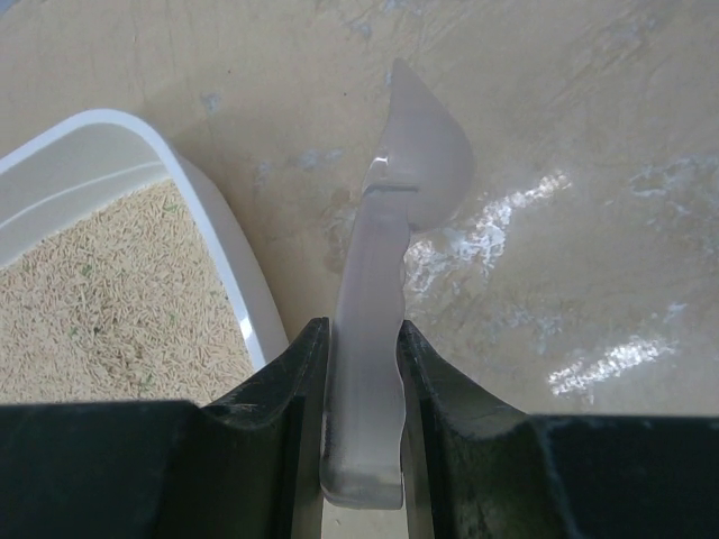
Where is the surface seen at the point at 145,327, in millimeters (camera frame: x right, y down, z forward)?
(-172, 39, 338)

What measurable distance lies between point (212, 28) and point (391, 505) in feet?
1.12

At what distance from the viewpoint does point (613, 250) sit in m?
0.26

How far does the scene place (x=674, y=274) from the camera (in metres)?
0.25

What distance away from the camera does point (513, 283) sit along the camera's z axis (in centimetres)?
27.3

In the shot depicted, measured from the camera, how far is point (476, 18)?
0.27 meters

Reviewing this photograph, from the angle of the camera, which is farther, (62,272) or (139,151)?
(62,272)

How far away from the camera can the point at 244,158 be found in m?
0.32

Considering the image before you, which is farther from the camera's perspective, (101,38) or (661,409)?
(101,38)

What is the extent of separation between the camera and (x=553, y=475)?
0.03m

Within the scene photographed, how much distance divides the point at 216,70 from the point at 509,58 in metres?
0.21

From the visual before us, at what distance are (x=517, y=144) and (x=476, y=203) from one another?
0.04 metres

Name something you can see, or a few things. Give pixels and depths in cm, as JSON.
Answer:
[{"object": "translucent white scoop", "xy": [393, 191], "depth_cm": 16.8}]

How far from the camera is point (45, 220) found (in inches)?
13.42

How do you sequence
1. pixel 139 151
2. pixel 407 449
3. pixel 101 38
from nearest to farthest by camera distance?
pixel 407 449 < pixel 139 151 < pixel 101 38

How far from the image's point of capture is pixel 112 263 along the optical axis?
0.34 metres

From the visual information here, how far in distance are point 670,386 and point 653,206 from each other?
105 mm

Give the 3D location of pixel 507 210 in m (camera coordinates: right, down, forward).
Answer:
(0.085, -0.041, 0.272)
